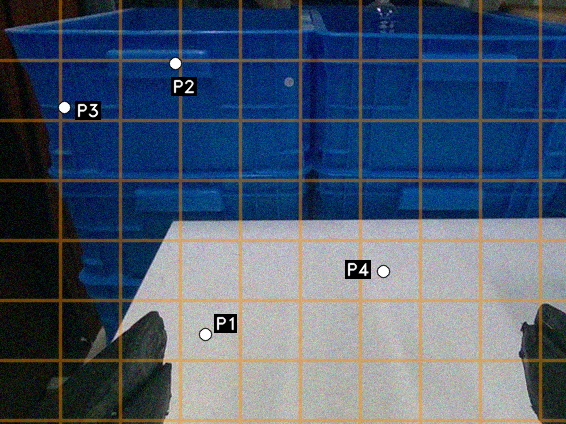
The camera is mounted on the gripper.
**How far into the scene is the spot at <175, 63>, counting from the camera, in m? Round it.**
0.45 m

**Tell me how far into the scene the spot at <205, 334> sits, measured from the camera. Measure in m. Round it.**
0.37 m

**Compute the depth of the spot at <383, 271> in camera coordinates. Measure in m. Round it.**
0.44 m

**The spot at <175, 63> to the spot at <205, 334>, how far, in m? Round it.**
0.27 m

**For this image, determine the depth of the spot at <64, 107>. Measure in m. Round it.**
0.49 m

